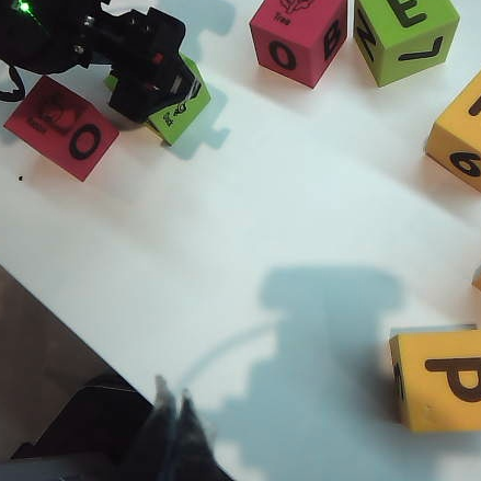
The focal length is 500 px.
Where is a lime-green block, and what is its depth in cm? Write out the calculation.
Location: (405, 15)
Opposite edges: (357, 44), (452, 4)
Span in the image = √((452 − 357)² + (44 − 4)²) = 103 px
Physical span ≈ 6.9 cm
Depth = focal length × physical span ÷ span in the image = 500 × 6.9 ÷ 103 = 33.5 cm
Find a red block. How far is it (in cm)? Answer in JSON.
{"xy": [298, 25], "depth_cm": 34.3}
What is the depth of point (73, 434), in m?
0.952
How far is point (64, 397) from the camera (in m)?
1.126
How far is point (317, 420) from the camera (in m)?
0.316
